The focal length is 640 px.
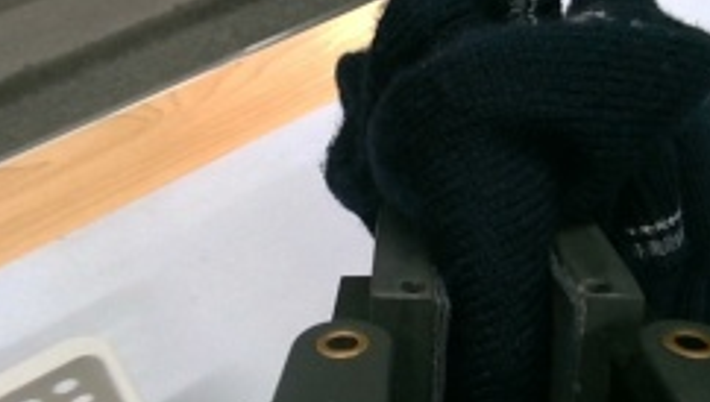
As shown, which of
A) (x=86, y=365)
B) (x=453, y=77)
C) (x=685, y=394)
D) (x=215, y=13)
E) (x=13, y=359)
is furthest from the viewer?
(x=215, y=13)

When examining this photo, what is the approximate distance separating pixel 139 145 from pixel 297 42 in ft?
0.492

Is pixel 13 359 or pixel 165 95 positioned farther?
pixel 165 95

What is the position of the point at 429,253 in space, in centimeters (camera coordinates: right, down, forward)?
(1.1, 0.7, 9.0)

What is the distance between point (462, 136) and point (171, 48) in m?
1.400

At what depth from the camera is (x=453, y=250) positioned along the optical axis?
3.41 inches

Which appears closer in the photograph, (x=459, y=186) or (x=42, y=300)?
(x=459, y=186)

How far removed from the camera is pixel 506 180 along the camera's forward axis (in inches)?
3.37

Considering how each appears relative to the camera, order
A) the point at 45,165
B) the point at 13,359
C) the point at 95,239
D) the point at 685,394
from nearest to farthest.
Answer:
the point at 685,394 → the point at 13,359 → the point at 95,239 → the point at 45,165

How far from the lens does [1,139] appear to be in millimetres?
1254

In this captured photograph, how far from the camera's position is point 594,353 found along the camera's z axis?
7.6 cm

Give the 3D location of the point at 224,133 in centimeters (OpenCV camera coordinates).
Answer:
(-9.2, -4.8, 46.5)

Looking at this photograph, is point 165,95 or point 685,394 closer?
point 685,394

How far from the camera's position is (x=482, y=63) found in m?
0.083

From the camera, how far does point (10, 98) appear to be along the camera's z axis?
131.0 centimetres

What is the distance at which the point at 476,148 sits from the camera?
3.38 inches

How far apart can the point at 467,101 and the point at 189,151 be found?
39.4 centimetres

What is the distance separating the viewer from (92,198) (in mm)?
435

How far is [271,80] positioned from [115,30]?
1.061 meters

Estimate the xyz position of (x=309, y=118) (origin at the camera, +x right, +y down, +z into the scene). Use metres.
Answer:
(-0.030, -0.057, 0.443)

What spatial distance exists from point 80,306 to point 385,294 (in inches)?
12.96

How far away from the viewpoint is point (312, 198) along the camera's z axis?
405 millimetres
